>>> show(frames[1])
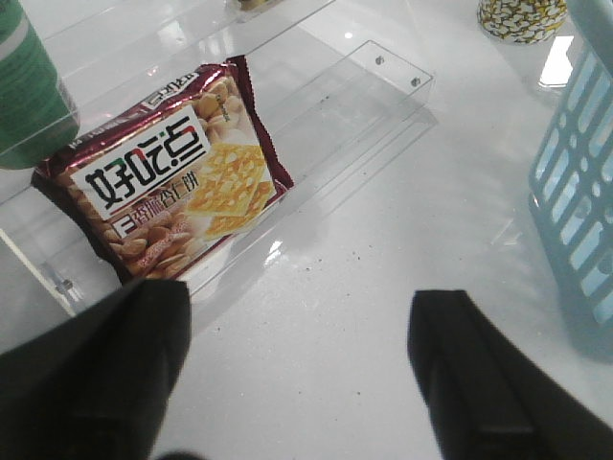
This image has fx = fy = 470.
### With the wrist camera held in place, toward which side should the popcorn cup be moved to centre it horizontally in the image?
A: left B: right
A

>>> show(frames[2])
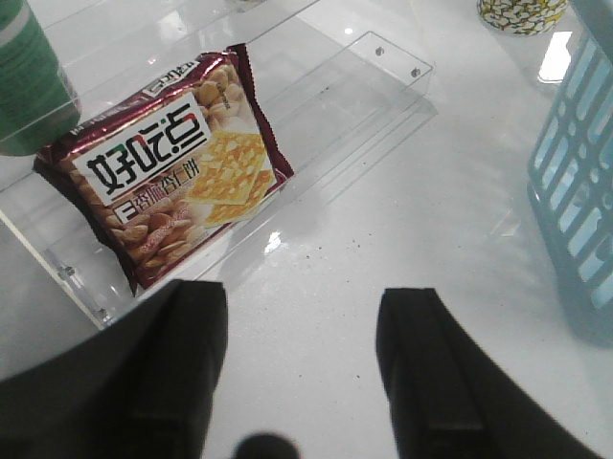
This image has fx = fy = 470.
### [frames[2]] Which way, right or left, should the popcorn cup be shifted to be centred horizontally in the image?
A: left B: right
A

